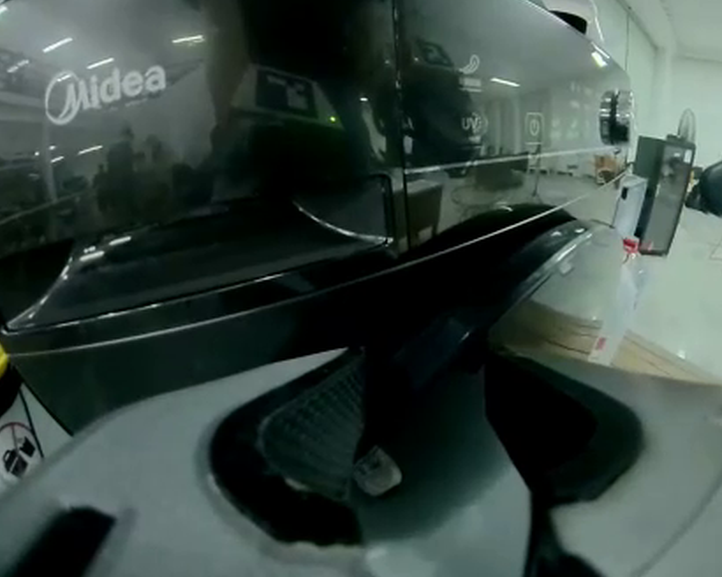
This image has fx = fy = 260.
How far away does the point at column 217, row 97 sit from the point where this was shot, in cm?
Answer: About 6.5 centimetres.
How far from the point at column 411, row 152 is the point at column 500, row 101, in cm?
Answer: About 5.9 centimetres.
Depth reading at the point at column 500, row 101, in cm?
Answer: About 9.5 centimetres.
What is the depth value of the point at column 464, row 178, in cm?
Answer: About 11.0 centimetres.
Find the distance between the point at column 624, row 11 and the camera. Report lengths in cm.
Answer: About 87.4 centimetres.
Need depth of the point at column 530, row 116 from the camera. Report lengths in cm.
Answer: About 10.7 centimetres.
